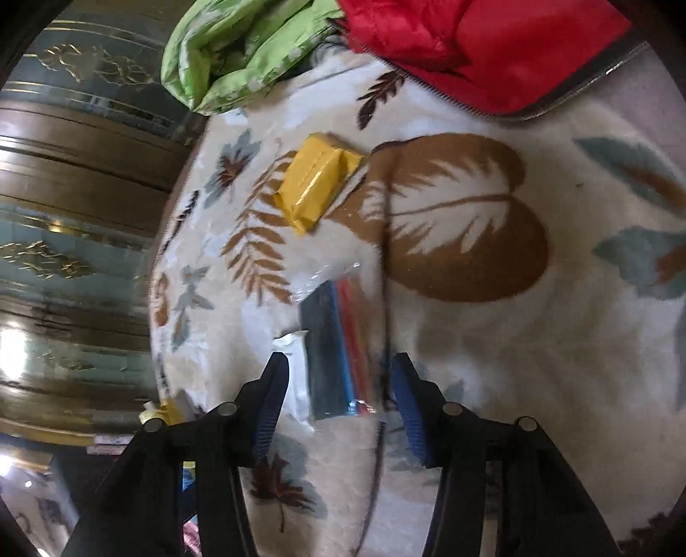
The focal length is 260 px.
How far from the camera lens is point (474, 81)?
4.19 inches

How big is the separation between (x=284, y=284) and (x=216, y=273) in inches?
4.85

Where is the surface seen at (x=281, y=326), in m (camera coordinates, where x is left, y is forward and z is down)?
(0.048, 0.210, 0.029)

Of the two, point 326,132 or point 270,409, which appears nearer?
point 270,409

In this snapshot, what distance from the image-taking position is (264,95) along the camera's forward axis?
0.833ft

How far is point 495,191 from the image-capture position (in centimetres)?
12.2

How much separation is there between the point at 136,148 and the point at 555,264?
3.582 ft

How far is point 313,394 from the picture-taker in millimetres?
143

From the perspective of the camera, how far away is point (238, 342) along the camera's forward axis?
0.246 m

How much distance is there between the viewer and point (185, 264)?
1.238 ft

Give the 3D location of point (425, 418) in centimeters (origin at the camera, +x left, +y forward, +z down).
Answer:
(-2.8, 7.6, 4.2)

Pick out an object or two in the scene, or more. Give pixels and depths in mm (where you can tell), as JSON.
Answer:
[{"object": "clear plastic pouch", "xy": [339, 343]}, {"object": "yellow packet", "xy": [315, 180], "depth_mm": 177}, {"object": "white padded mailer", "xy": [296, 373]}, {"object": "green garment", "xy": [240, 47]}, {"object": "red quilted jacket", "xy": [472, 47]}, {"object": "leaf-print blanket", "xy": [493, 343], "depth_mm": 115}]

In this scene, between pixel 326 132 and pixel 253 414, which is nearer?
pixel 253 414

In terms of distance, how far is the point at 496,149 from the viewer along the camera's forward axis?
12.1cm

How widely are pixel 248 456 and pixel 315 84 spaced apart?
30.4cm

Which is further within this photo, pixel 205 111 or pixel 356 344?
pixel 205 111

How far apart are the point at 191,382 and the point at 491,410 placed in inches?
13.86

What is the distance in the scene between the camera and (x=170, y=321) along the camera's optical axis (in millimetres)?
379
